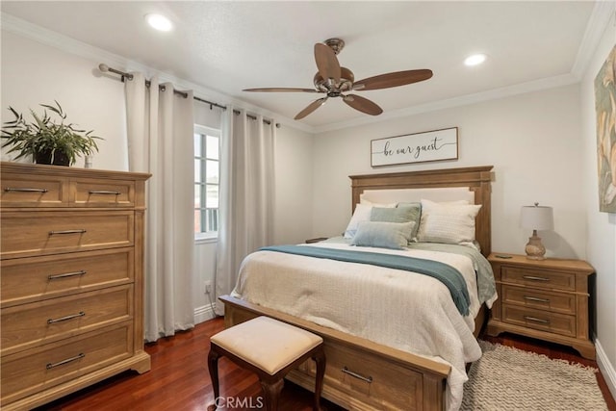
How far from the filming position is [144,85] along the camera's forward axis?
8.33 feet

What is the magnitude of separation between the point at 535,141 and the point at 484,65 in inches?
39.6

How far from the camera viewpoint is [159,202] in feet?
8.67

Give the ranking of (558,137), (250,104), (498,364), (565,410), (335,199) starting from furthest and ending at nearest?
1. (335,199)
2. (250,104)
3. (558,137)
4. (498,364)
5. (565,410)

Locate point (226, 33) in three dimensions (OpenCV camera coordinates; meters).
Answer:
(-0.59, -1.26, 2.09)

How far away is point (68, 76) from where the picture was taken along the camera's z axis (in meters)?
2.21

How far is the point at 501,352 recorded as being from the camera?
2.35m

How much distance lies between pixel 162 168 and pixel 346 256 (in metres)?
1.89

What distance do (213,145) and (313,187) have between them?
1.78 m

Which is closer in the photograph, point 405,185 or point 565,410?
point 565,410

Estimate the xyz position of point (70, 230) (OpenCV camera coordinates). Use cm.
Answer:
(-150, 16, 181)

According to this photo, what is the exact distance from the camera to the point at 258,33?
6.86ft

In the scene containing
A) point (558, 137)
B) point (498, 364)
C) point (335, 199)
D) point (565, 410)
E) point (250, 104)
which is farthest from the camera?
point (335, 199)

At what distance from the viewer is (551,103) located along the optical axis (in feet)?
9.37

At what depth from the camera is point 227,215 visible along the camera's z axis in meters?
3.22

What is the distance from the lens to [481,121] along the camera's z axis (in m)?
3.23

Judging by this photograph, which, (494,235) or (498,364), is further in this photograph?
(494,235)

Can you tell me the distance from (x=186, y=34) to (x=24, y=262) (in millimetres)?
1798

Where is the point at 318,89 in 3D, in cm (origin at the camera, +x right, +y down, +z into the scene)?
(8, -89, 220)

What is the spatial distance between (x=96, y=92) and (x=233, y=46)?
1.19 m

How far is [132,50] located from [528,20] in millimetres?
2957

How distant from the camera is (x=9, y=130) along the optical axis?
1.96m

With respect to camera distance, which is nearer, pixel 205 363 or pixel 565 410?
pixel 565 410
